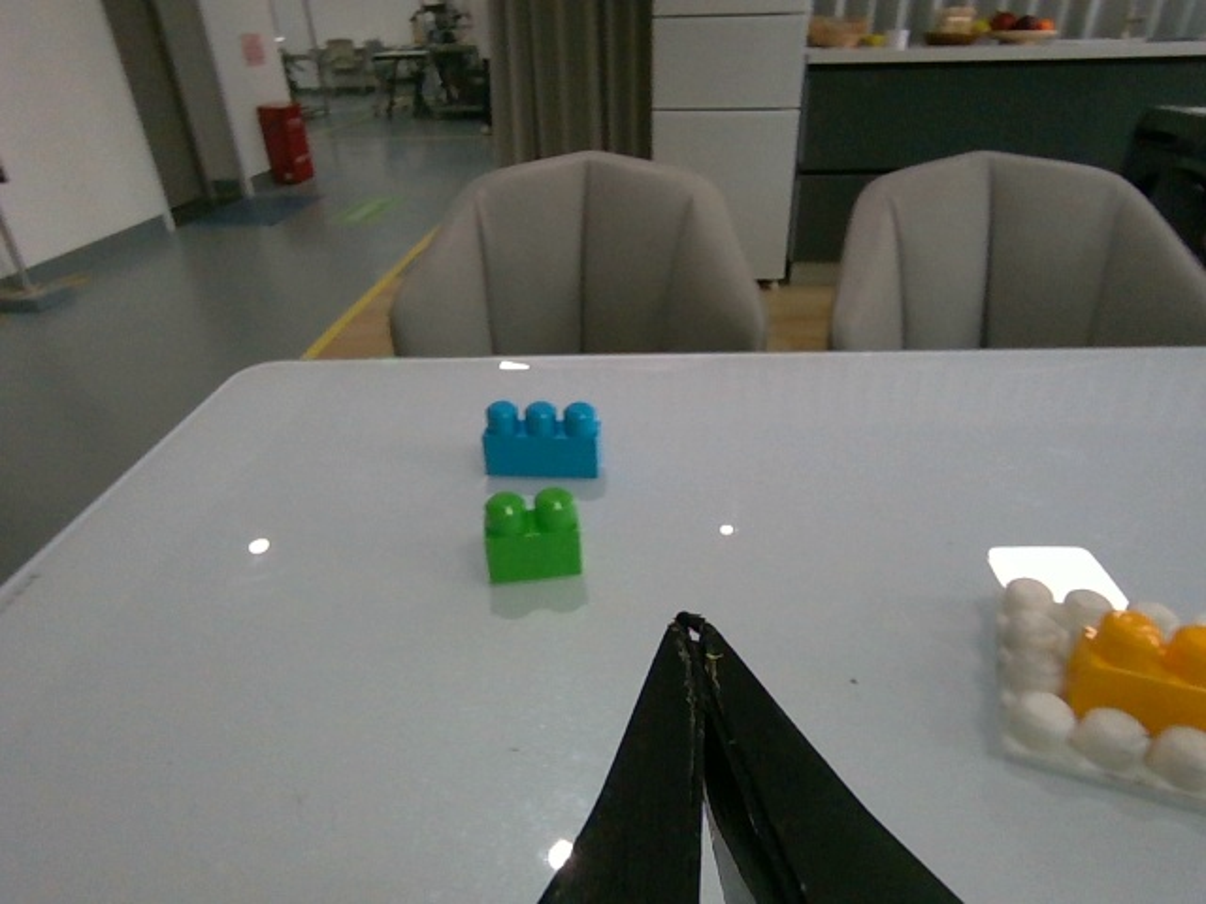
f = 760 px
Question: Give an estimate of the overall length of the block at (534, 447). Don't use digits.
Answer: nine centimetres

Question: Can I get the width of the block at (534, 447)? Don't use digits.
Answer: six centimetres

Question: How far off is the block at (534, 447) from whoever took this picture? Don't use digits.
Answer: sixty-one centimetres

